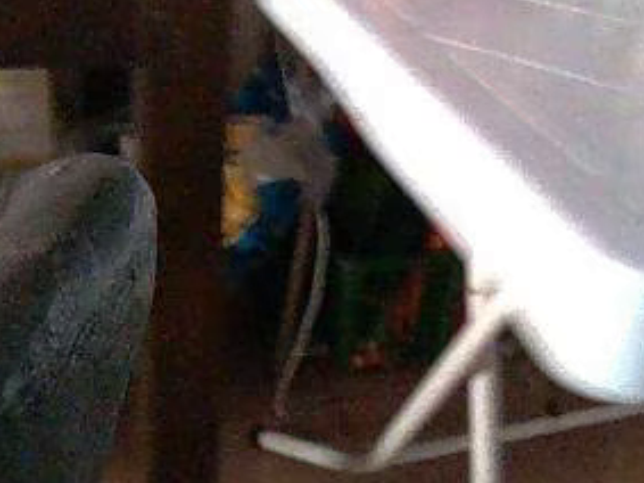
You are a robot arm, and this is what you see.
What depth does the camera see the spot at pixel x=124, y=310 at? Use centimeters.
Approximately 9.1 centimeters
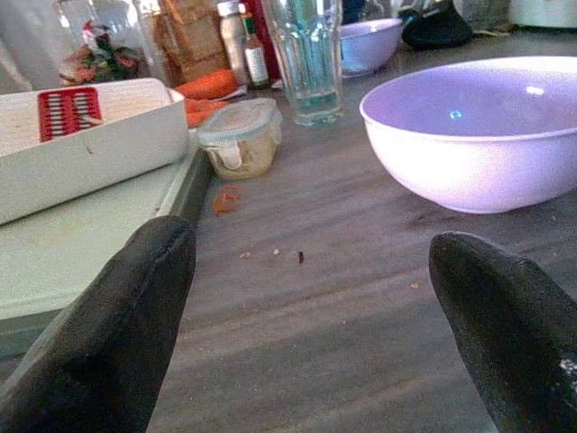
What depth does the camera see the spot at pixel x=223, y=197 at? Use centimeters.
Approximately 30.0 centimeters
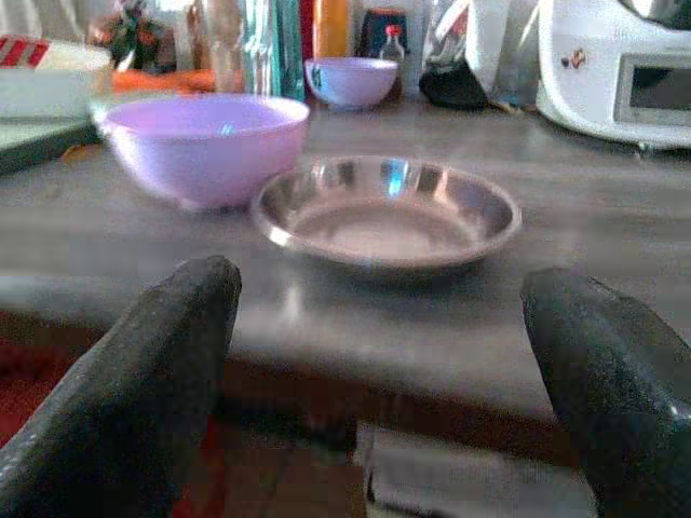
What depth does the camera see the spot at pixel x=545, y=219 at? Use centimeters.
Approximately 31.0 centimeters
